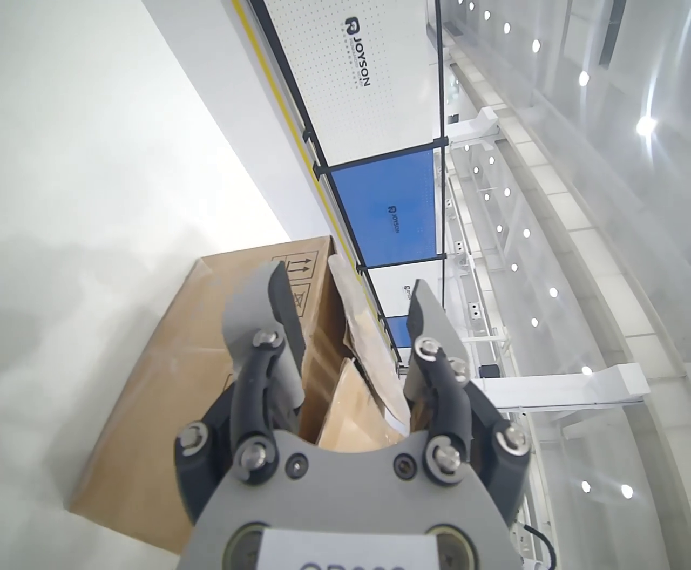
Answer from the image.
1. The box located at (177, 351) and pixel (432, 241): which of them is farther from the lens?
pixel (432, 241)
